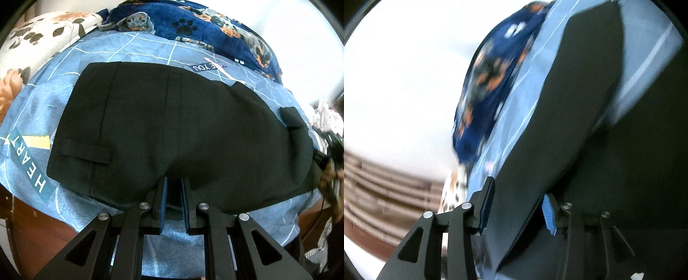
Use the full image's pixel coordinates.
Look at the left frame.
I'd like to know the distance between the point at (184,127) and the blue bedsheet seen at (133,51). Measure in centimeters. Number only. -> 24.7
Need depth of the point at (232,137) from the camera. Measure in centimeters. Number only. -> 15.4
The blue bedsheet seen at (133,51): more than 11cm from the lens or not? (yes/no) -> yes
what is distance between the point at (215,211) and the point at (92,140)
Measure in centimeters. Number only. -> 11.3
Tell me the distance between the camera and the point at (184,127). Measure in centimeters. Number only. -> 13.5
what's the real distance the point at (232,137) to the point at (119,229)
Measure in centimeters. Number only. -> 15.3
The point at (119,229) is how far from the camera? Measure in centimeters. Number only. -> 6.2
Less than 5.7cm between the lens and the point at (92,140)? (yes/no) -> no
